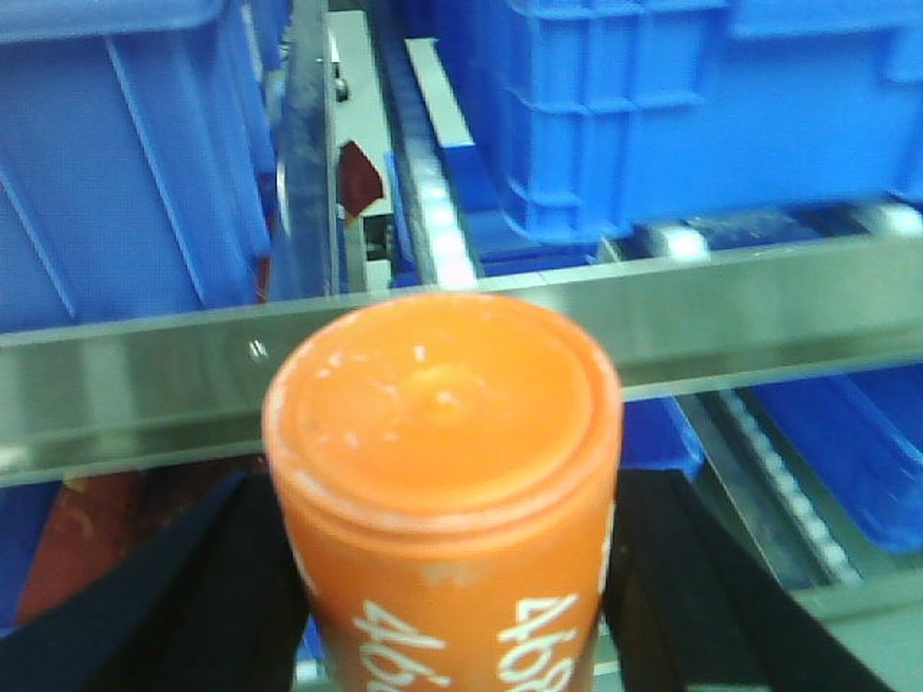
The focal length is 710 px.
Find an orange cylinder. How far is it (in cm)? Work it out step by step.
Location: (440, 433)
Opposite edges: (276, 491), (615, 491)
Size in the image = 615 - 276 = 339 px
Physical size ≈ 4.1 cm
Depth = focal length × physical size / size in the image = 710 × 4.1 / 339 = 8.6 cm
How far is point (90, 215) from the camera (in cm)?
34.0
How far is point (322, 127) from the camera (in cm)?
53.6
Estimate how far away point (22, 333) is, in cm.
35.4
